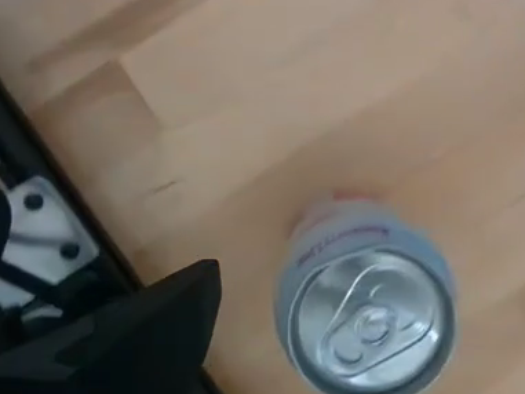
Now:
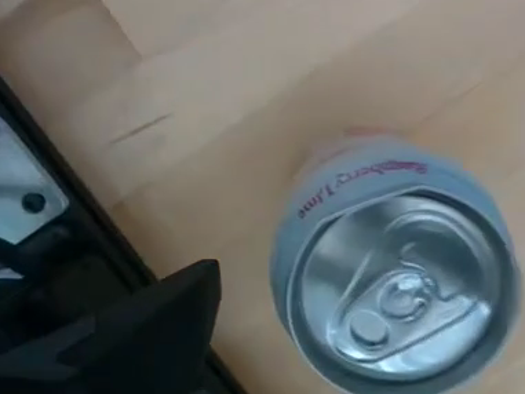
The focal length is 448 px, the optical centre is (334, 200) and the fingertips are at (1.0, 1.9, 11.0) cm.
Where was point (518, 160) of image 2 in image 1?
[477, 216]
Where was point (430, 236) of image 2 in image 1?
[393, 280]
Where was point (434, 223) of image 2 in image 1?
[396, 272]
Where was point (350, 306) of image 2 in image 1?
[334, 333]
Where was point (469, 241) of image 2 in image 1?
[421, 285]
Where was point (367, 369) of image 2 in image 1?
[347, 383]
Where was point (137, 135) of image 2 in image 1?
[157, 194]
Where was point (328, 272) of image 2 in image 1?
[318, 307]
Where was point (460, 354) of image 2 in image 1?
[417, 371]
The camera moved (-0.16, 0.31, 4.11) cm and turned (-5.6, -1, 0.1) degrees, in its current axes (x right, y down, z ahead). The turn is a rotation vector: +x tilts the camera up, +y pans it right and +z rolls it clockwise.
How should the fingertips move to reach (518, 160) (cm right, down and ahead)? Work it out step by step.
In image 1: (477, 216)
Lens distortion: small
Without the rotation = (477, 216) rotated by (5.6, 1, -0.1) degrees = (486, 172)
Disparity in x = 486 - 518 = -32 px
Pixels from centre = 486 - 334 = 152 px
Depth = (focal length * move right - pixels from centre * move ahead) / disparity = (448 * (-0.16) - 152 * 4.11) / (-32) = (-71.68 - 624.72) / (-32) = -696.4 / (-32) = 21.8 cm
Right of the camera = (x - centre x) * depth / focal length = (518 - 334) * 21.8 / 448 = 9.0 cm
Down from the camera = (y - centre y) * depth / focal length = (160 - 200) * 21.8 / 448 = -1.9 cm
From the fingertips = (right, down, depth) - fingertips = (9.0, -1.9, 21.8) - (1.0, 1.9, 11.0) = (8.0, -3.8, 10.8) cm
Would the fingertips close on that exact spot? no
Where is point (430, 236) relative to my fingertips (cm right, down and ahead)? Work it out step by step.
In image 1: (393, 280)
Lens distortion: small
Without the rotation = (393, 280) rotated by (5.6, 1, -0.1) degrees = (400, 235)
Disparity in x = 400 - 430 = -30 px
Pixels from centre = 400 - 334 = 66 px
Depth = (focal length * move right - pixels from centre * move ahead) / disparity = (448 * (-0.16) - 66 * 4.11) / (-30) = (-71.68 - 271.26) / (-30) = -342.94 / (-30) = 11.4 cm
Right of the camera = (x - centre x) * depth / focal length = (430 - 334) * 11.4 / 448 = 2.4 cm
Down from the camera = (y - centre y) * depth / focal length = (236 - 200) * 11.4 / 448 = 0.9 cm
From the fingertips = (right, down, depth) - fingertips = (2.4, 0.9, 11.4) - (1.0, 1.9, 11.0) = (1.4, -1.0, 0.4) cm
Would the fingertips close on that exact spot? maybe
